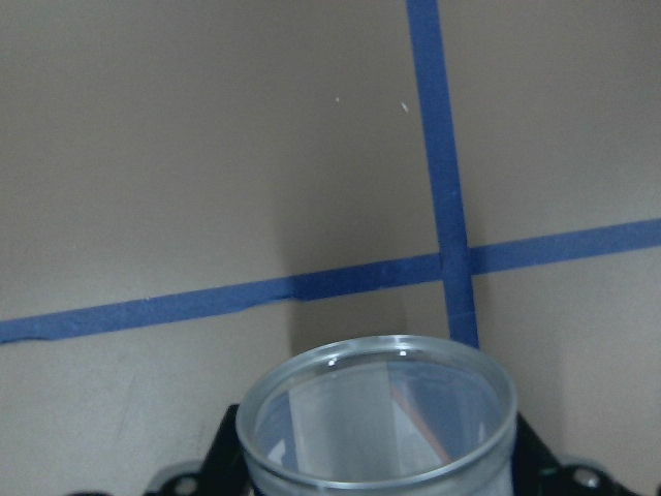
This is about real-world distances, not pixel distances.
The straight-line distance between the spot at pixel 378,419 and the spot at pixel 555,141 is 112 mm.
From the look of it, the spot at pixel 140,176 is 162 mm from the camera.
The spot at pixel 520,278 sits 169 mm from the camera.
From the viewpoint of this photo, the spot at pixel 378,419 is 166 mm away.
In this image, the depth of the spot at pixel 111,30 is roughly 154 mm.
